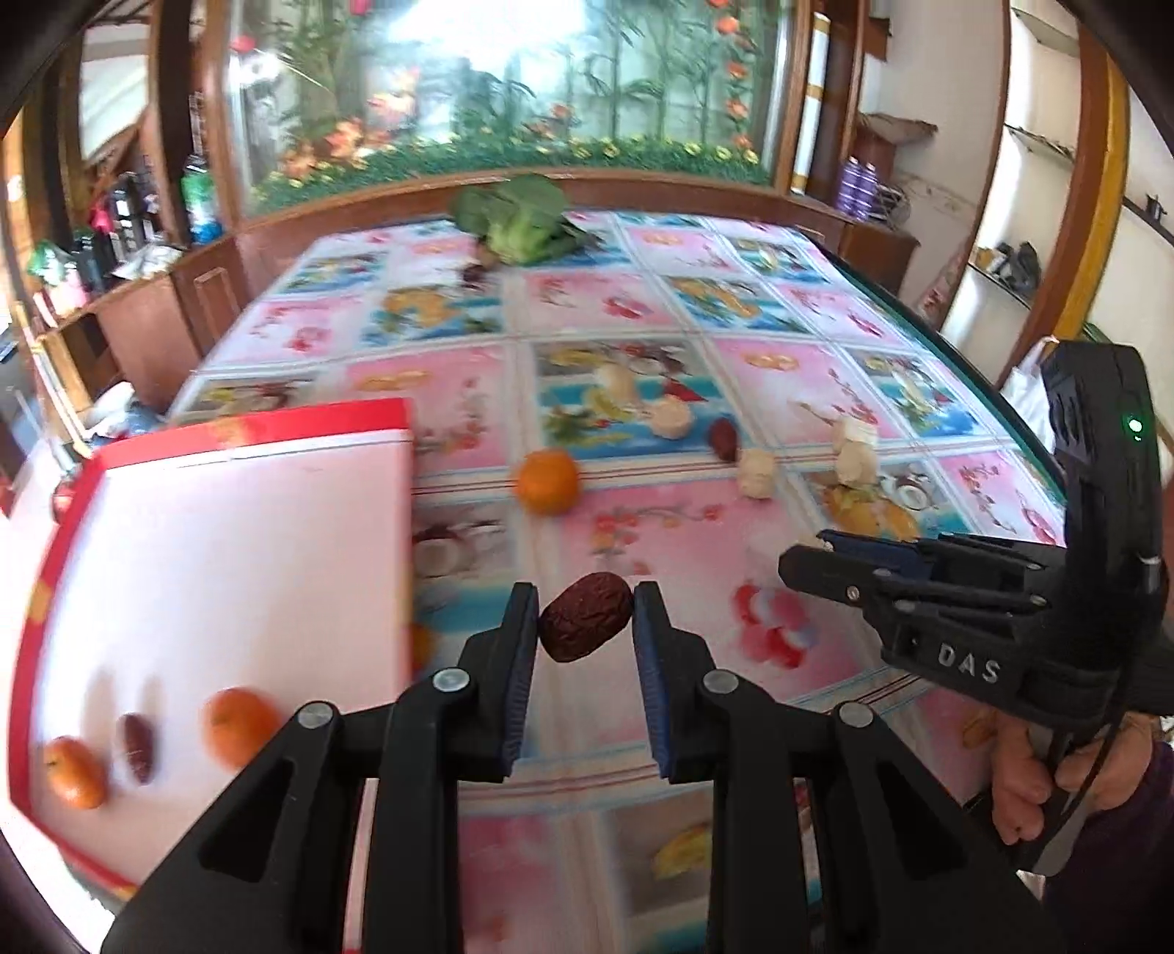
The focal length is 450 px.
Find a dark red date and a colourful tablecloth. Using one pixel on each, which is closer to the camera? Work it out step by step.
Dark red date: at (585, 615), depth ≈ 11.0 cm
Colourful tablecloth: at (661, 309), depth ≈ 36.7 cm
Depths: 11.0 < 36.7
Closer: dark red date
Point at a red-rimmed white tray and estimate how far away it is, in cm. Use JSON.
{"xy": [213, 529], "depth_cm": 17.9}
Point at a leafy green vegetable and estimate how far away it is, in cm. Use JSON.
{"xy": [518, 217], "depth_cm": 39.6}
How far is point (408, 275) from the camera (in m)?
0.416
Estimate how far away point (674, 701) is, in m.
0.073
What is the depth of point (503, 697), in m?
0.077
